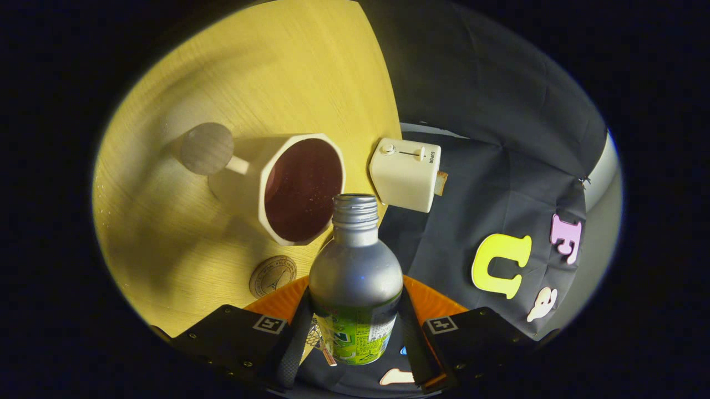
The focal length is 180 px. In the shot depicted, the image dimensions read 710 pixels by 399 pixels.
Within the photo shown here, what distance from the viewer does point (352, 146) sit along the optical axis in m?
0.329

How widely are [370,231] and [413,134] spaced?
3.373ft

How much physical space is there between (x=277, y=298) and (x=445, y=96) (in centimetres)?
94.9

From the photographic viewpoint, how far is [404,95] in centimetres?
71.0

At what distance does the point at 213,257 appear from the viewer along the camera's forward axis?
139 mm

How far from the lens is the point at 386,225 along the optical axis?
0.754m

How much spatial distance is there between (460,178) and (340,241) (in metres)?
0.860

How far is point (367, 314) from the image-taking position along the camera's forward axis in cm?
9.1

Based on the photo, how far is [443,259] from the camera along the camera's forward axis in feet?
2.132

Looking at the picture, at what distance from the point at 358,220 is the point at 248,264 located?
0.177 m

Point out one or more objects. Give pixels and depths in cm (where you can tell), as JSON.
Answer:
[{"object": "silver bottle", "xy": [355, 272], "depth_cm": 9.5}, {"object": "round wooden coaster", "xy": [272, 276], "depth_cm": 21.8}, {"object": "yellow wooden table", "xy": [222, 83]}, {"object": "round grey disc", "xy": [207, 147]}, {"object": "small cream toaster-shaped box", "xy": [405, 174], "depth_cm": 37.3}, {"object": "white octagonal cup", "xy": [299, 188], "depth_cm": 15.4}]

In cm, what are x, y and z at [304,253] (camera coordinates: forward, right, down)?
(28.2, -9.2, 8.9)

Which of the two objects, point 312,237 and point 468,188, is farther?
point 468,188

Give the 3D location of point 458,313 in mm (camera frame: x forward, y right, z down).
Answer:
(72, 54, 67)

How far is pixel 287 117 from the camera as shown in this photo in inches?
7.20

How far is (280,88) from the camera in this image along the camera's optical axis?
15.5 cm

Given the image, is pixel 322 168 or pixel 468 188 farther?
pixel 468 188

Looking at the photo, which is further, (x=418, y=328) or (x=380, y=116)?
(x=380, y=116)
